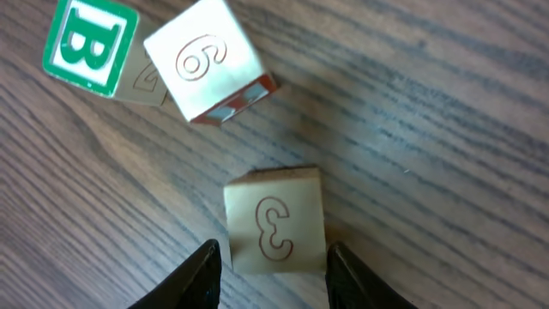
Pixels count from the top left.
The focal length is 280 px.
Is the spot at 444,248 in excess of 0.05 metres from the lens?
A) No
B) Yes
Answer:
B)
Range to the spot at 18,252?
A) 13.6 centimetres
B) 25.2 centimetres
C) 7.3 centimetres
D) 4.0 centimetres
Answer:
A)
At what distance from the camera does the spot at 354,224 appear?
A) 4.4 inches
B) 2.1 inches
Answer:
A)
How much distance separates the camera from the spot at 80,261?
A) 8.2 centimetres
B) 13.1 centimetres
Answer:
B)
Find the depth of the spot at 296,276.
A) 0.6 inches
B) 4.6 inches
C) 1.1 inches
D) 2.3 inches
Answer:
B)
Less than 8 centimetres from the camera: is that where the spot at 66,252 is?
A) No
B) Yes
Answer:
A)
